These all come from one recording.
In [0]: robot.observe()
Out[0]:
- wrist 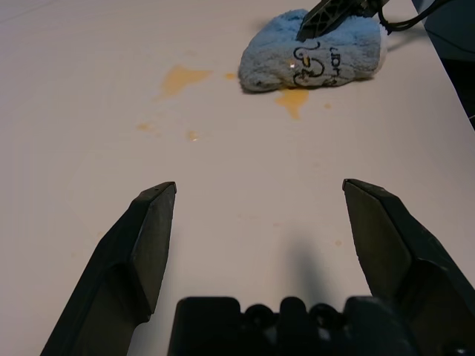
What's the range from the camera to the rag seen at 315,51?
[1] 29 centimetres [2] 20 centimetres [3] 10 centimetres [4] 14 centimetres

1

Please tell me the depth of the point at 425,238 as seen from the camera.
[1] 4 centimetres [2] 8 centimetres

2

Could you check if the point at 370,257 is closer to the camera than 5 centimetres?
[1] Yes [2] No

2

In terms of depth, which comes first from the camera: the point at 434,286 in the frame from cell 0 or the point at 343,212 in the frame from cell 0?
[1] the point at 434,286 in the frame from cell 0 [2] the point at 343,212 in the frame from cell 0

1

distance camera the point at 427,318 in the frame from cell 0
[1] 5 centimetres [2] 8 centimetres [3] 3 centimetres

2

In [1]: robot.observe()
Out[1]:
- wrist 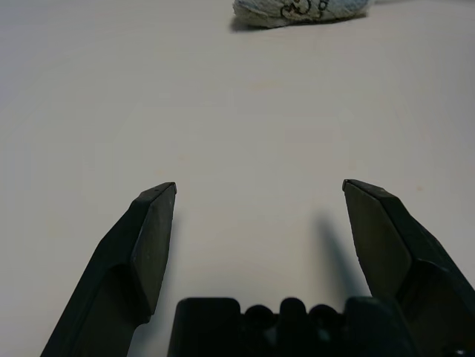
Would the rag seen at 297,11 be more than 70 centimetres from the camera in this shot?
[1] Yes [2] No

2

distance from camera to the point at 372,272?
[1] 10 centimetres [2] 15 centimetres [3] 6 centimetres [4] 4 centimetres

1

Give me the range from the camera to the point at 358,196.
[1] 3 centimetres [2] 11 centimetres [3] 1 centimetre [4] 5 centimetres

2

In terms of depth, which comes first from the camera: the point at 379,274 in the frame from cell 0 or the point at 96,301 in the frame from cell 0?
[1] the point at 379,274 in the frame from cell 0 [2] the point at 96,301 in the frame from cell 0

2

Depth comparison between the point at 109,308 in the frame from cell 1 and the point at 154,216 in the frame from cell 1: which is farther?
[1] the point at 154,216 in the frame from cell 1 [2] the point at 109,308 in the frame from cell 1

1

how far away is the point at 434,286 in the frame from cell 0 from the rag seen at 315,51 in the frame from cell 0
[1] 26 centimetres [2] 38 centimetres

1

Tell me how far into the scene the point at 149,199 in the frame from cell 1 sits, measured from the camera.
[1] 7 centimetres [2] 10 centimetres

2

